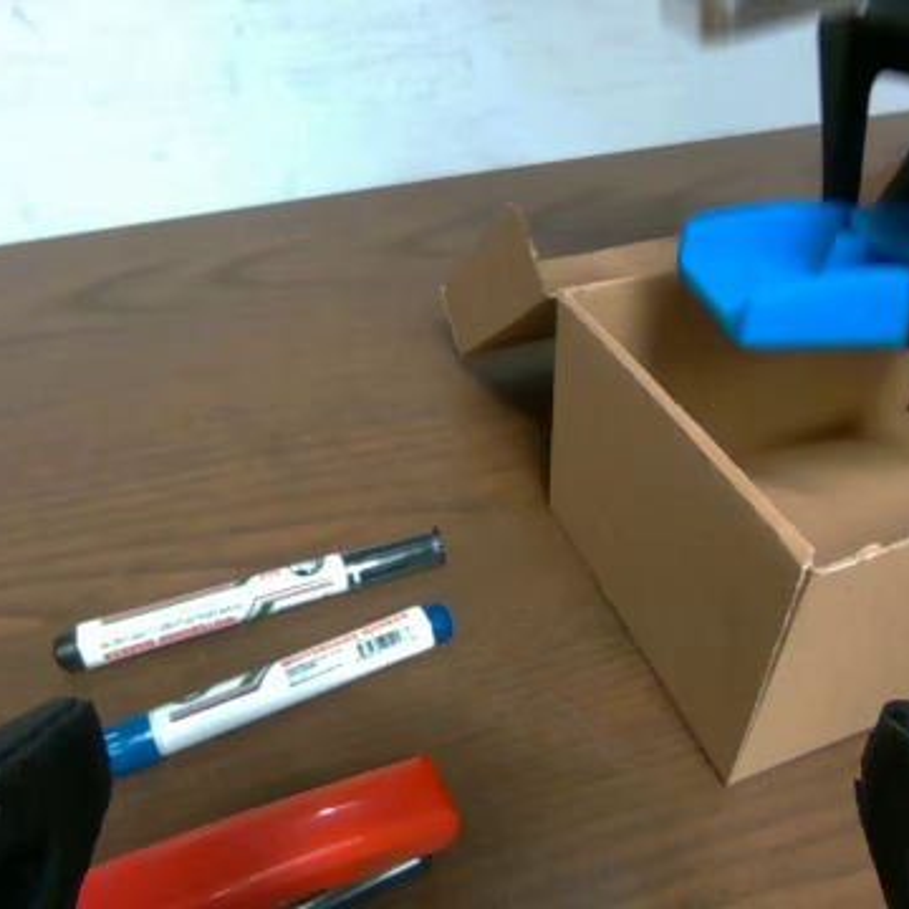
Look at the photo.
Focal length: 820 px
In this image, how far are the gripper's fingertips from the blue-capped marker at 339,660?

approximately 18.5 centimeters

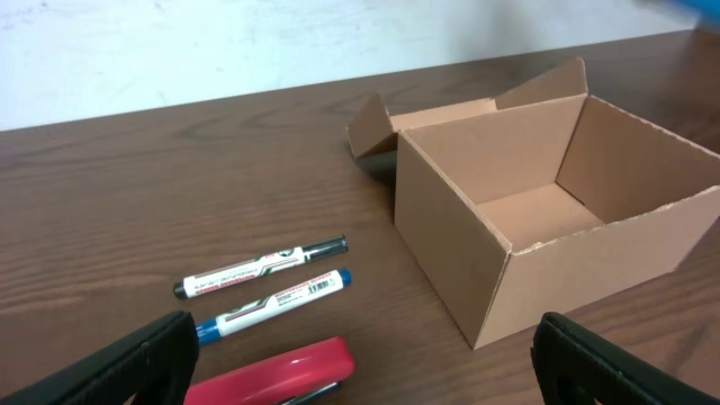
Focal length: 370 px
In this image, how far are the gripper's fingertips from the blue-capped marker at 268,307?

approximately 18.5 centimeters

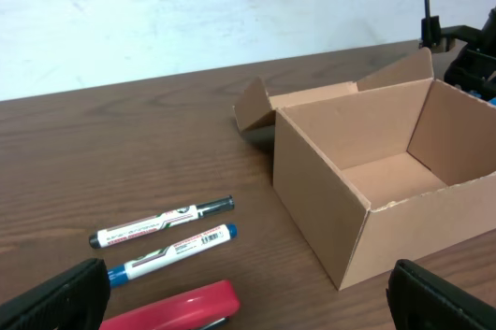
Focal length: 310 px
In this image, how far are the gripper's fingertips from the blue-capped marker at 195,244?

approximately 18.5 centimeters

